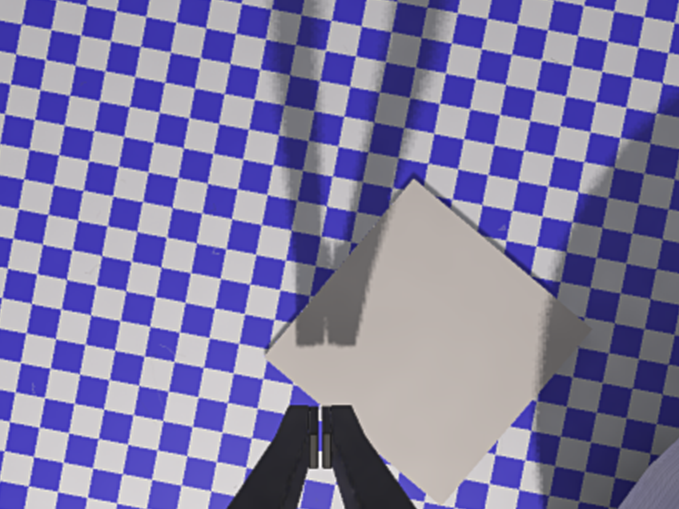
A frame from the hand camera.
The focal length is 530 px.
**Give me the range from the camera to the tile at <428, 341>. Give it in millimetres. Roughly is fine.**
Approximately 170mm

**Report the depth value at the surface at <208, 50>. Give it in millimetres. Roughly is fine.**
Approximately 169mm

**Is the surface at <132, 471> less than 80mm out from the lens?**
No

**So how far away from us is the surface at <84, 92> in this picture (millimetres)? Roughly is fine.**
Approximately 167mm

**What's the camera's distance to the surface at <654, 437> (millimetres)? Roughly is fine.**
Approximately 176mm

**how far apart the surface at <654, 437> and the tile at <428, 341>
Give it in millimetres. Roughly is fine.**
Approximately 79mm

